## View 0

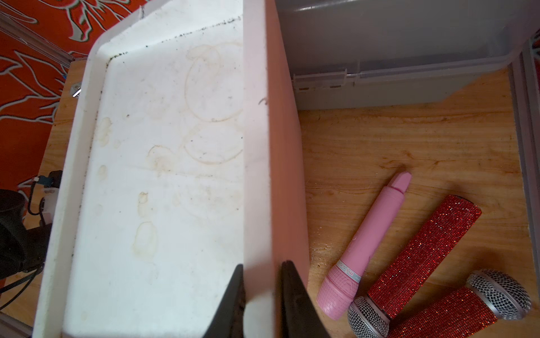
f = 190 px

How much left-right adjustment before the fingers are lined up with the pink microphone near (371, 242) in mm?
Just about 157 mm right.
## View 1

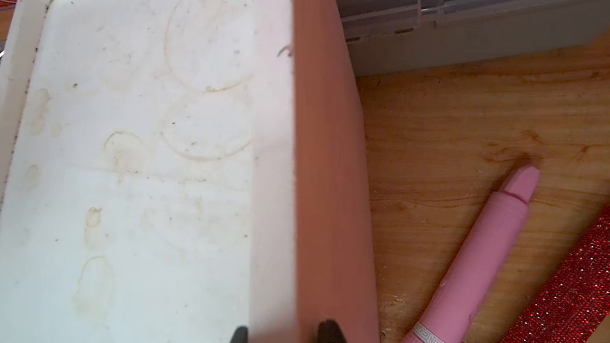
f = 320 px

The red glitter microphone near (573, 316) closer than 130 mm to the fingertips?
No
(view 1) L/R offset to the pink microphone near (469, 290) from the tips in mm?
152 mm right or so.
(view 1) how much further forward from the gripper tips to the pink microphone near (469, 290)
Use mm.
The pink microphone near (469, 290): 137 mm.
